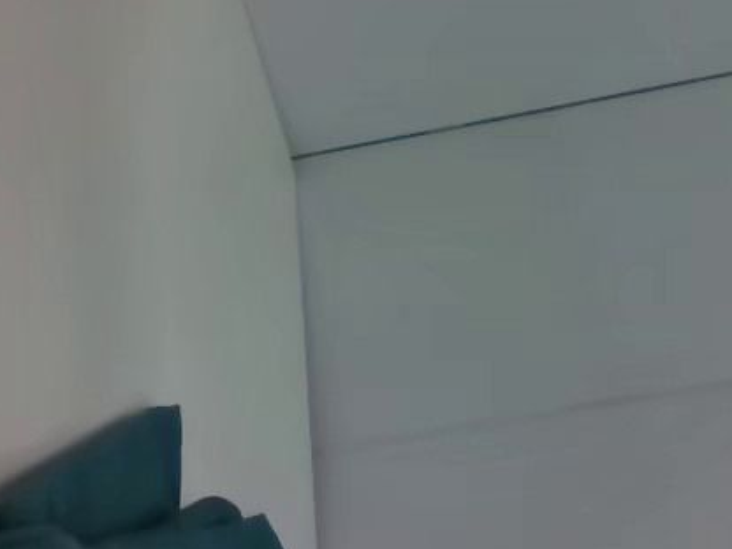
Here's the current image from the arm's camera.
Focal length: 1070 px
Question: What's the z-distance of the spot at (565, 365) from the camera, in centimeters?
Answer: 101.5 cm.

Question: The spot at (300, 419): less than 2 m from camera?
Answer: Yes.

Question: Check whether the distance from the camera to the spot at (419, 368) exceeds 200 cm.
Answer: No.

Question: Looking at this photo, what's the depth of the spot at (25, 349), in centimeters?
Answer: 37.6 cm.

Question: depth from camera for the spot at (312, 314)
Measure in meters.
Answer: 1.102 m.

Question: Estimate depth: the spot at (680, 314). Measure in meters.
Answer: 1.023 m.

